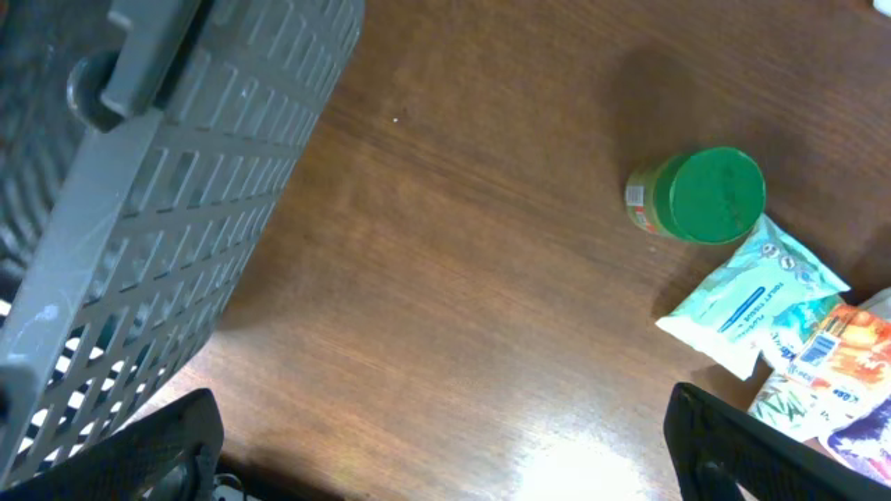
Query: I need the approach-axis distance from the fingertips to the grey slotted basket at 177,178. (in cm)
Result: The gripper's remaining advance to be level with the grey slotted basket at 177,178 is 10 cm.
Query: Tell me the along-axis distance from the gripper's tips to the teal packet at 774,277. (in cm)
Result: For the fingertips to be even with the teal packet at 774,277, the arm must advance 23 cm.
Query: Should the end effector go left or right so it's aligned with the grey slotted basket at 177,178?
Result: From the hand's current position, the grey slotted basket at 177,178 is to the left.
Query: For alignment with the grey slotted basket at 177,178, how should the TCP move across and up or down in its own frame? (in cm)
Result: Aligning the claw with the grey slotted basket at 177,178 in the gripper's frame takes 10 cm to the left and 2 cm up.
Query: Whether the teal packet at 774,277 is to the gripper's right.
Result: yes
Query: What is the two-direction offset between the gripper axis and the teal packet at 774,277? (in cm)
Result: The in-plane displacement from the gripper axis to the teal packet at 774,277 amounts to 25 cm to the right and 10 cm down.
